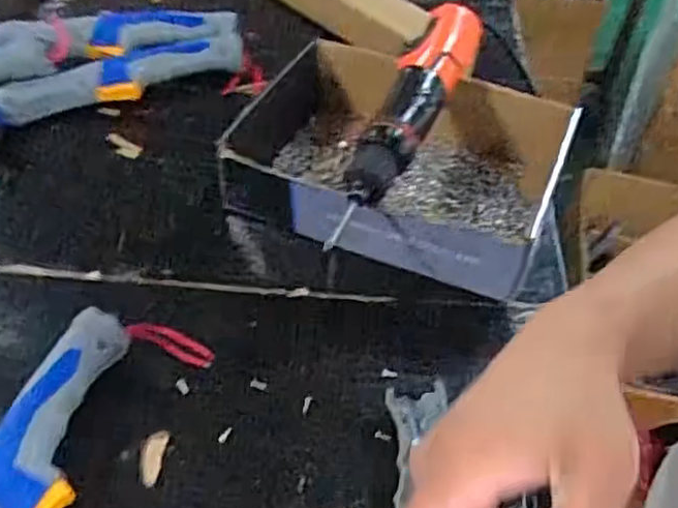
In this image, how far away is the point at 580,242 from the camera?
4.073 ft

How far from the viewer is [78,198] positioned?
0.59 m

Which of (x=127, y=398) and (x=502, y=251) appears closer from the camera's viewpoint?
(x=127, y=398)

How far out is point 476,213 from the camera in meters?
0.58

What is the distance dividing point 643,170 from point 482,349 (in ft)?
3.74

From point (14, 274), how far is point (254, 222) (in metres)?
0.18

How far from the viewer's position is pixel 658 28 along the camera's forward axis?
1.93m

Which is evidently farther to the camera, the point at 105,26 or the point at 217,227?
the point at 105,26

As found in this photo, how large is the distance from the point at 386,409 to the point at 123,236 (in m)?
0.26

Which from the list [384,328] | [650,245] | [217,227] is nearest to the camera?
[650,245]

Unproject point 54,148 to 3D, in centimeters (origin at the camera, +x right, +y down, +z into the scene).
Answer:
(-24.2, -8.7, 61.5)

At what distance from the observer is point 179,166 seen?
62.0cm

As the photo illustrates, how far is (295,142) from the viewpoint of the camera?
63.4cm

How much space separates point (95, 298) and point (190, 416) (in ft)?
0.42

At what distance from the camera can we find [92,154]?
2.034ft

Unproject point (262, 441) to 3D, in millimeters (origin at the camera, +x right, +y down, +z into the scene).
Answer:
(-48, 117, 431)

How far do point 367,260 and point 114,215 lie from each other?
20.8cm

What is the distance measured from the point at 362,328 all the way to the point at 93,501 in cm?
20.5

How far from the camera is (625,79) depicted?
2.05 meters

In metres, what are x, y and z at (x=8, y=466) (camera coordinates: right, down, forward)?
(-0.180, 0.116, 0.375)

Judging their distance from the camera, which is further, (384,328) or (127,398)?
(384,328)

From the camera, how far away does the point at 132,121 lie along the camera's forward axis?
0.65m

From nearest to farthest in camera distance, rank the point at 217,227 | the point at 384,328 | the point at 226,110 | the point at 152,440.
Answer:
1. the point at 152,440
2. the point at 384,328
3. the point at 217,227
4. the point at 226,110
